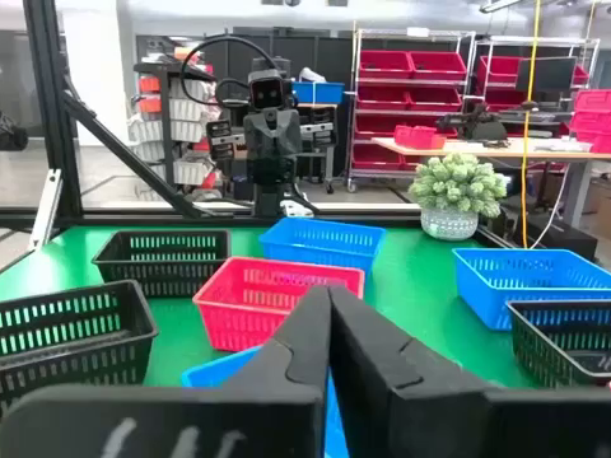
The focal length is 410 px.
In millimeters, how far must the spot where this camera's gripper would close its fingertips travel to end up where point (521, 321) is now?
320

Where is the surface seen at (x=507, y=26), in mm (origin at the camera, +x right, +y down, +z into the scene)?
(2124, -2145, 4475)

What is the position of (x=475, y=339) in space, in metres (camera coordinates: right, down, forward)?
(0.173, 0.113, 0.430)

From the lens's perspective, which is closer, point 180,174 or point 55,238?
point 55,238

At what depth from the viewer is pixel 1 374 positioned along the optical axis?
26.7cm

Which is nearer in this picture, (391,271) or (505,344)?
(505,344)

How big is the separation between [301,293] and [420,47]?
436.5 cm

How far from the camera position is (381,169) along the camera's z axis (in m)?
4.54

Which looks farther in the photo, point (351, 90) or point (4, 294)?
point (351, 90)

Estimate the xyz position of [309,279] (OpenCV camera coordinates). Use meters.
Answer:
(0.004, 0.055, 0.452)

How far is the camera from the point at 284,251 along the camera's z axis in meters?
0.52

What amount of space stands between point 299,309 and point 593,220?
4084 millimetres

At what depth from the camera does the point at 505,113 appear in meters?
3.62

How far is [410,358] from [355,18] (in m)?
4.69

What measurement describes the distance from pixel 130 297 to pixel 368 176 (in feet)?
14.16

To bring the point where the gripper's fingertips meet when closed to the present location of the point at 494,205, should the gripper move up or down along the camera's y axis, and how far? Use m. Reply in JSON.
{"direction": "up", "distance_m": 0.057}

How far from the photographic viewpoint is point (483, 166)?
2.240 ft

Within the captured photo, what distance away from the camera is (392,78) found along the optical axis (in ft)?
13.53

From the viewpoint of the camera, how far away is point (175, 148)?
109.77 inches

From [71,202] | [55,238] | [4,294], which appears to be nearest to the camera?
[4,294]

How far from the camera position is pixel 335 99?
4.09 m

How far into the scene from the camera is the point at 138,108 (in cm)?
256.3

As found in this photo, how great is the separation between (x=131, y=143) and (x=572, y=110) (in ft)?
12.41

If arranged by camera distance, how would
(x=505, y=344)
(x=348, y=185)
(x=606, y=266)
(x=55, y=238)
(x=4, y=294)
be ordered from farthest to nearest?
(x=348, y=185) → (x=606, y=266) → (x=55, y=238) → (x=4, y=294) → (x=505, y=344)

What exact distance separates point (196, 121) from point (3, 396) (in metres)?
2.52

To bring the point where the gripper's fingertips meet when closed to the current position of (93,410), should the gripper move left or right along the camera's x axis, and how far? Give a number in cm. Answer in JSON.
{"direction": "left", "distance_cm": 2.3}

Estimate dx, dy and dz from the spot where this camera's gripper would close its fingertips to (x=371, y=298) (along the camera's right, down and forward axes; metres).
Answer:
(0.074, 0.064, 0.395)
